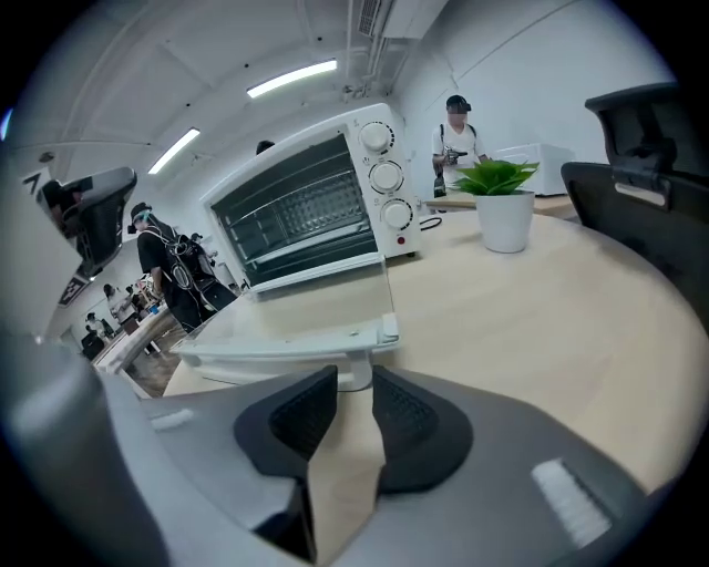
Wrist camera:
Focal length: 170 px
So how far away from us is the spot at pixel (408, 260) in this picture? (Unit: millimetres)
I'd say 336 millimetres.
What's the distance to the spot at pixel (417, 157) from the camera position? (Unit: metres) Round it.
Maybe 2.95 metres.
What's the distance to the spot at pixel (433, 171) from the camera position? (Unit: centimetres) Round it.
I'd say 263 centimetres.
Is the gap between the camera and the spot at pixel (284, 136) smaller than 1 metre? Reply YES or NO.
NO
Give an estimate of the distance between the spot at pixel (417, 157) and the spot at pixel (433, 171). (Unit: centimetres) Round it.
66 centimetres
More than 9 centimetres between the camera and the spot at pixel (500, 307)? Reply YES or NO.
YES
